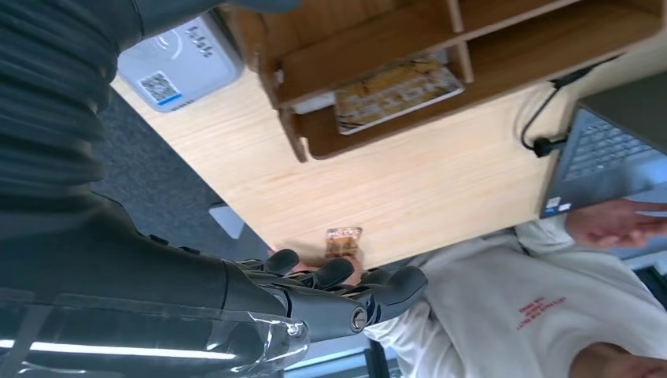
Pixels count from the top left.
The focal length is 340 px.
In this image, which is closer: the organizer located at (x=472, y=32) or the point at (x=495, y=337)?

The organizer located at (x=472, y=32).

camera distance: the patterned key card located at (x=397, y=90) less than the point at (x=320, y=126)?

Yes.

distance the point at (x=477, y=313) and the patterned key card located at (x=397, y=90)
(in cm)

56.8 cm.

What distance is the point at (x=374, y=64) from the camera at? (in cm)

17.6 cm.

How far does the point at (x=305, y=258) lie from the point of view of this shot? (in cm)

54.1 cm.

What's the distance to the point at (x=494, y=276) from the camera position? (in cm)

63.8 cm.

Find the depth of the point at (x=477, y=313). (in cm)

60.7 cm.

